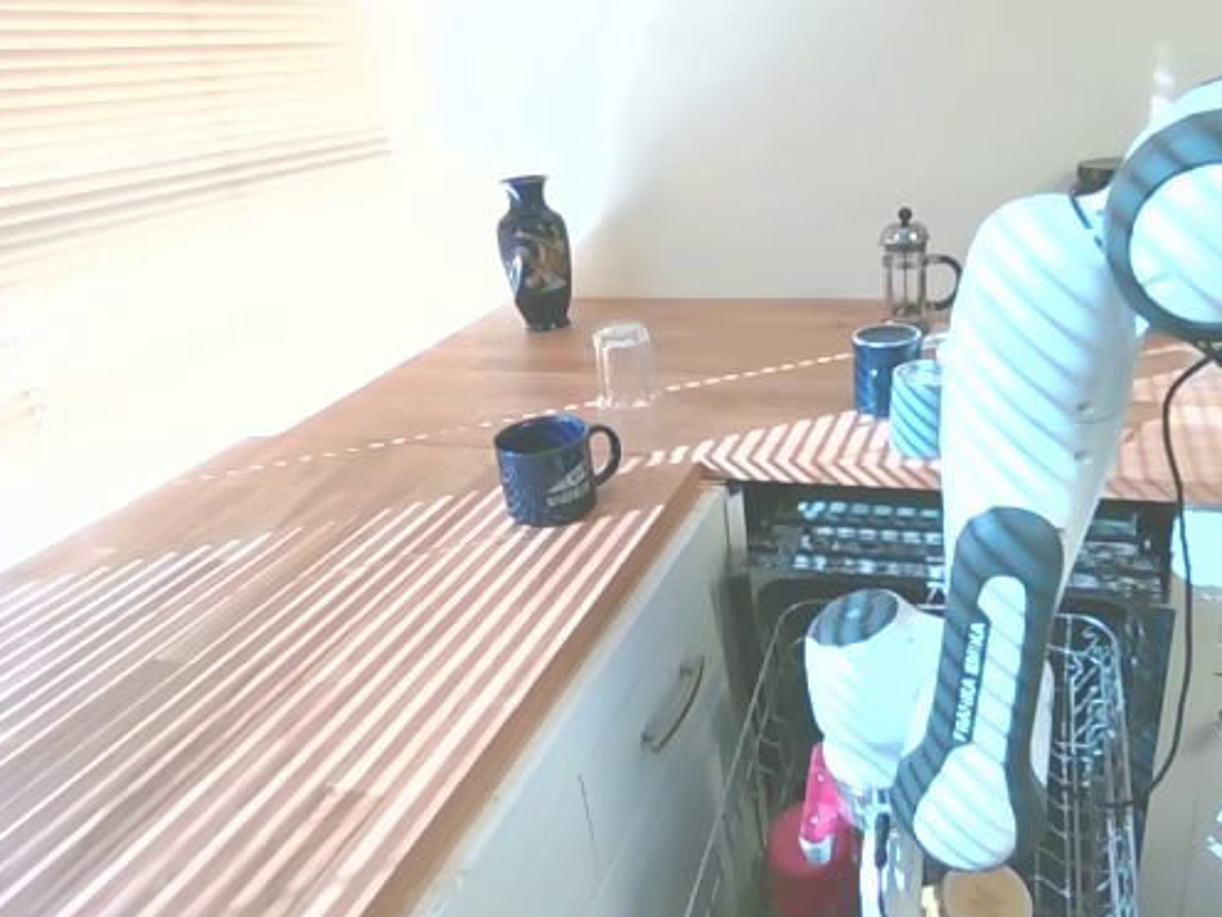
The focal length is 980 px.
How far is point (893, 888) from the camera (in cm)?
71.0
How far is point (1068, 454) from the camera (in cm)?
57.5
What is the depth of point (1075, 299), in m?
0.544
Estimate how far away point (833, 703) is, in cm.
70.7
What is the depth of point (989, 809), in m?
0.611
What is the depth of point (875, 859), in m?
0.710
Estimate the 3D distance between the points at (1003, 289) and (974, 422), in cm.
8.3
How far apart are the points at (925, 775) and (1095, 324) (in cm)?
30.5
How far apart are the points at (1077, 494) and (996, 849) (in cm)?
23.7
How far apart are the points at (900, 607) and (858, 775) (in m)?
0.133
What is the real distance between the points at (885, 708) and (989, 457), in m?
0.223
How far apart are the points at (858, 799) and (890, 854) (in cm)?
4.5
